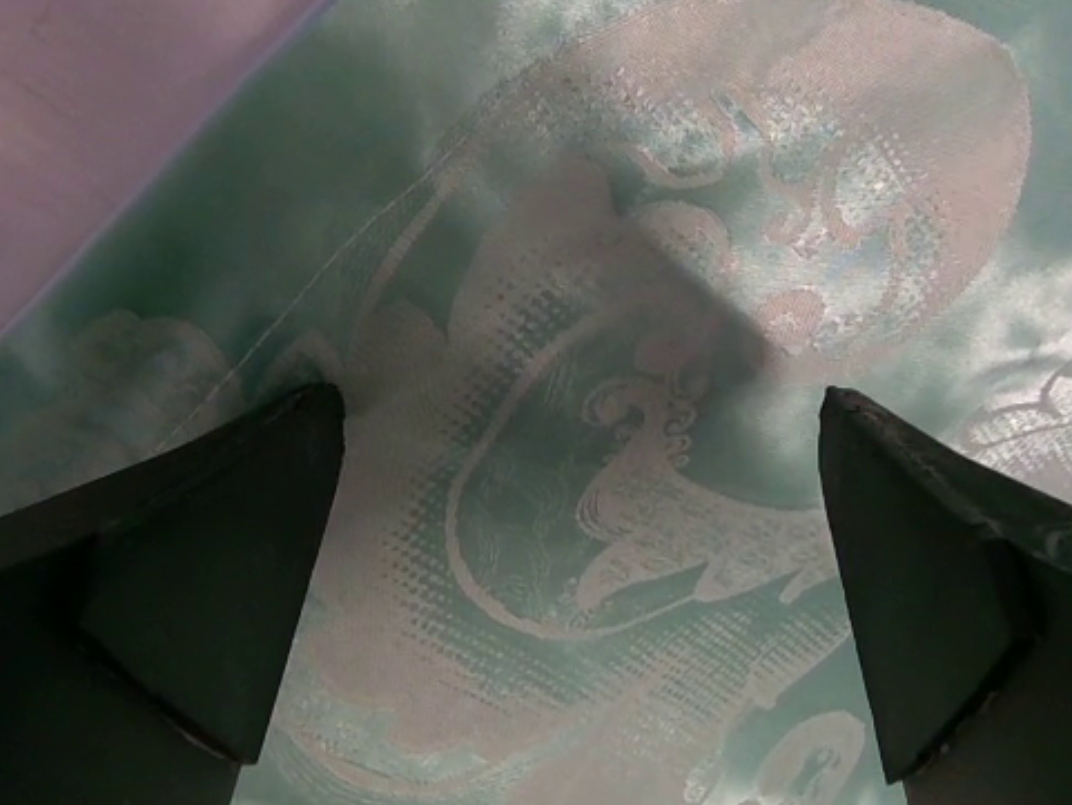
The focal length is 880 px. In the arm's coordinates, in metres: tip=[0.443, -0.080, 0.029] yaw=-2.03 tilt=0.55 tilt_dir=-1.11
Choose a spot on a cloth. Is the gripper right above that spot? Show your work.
Cloth: at (803, 99)
Going straight down, the gripper lands at: (557, 379)
Gap right in the image ≈ 0.044 m
Gap up in the image ≈ 0.047 m
Image right, in the arm's axes = (cos(yaw), sin(yaw)) = (cos(-2.03), sin(-2.03)) = (-0.443, -0.896)
Image up, in the arm's axes = (-sin(yaw), cos(yaw)) = (0.896, -0.443)
Move = gap right × image right + gap up × image up = 0.044 × (-0.443, -0.896) + 0.047 × (0.896, -0.443) = (0.023, -0.060) m
Target = tip + move = (0.443, -0.080) + (0.023, -0.060) = (0.466, -0.140) m
Length of the move = √(0.023² + (-0.060)²) = 0.064 m
Lined up (within 0.02 m)? 0.064 ≥ 0.02, so no
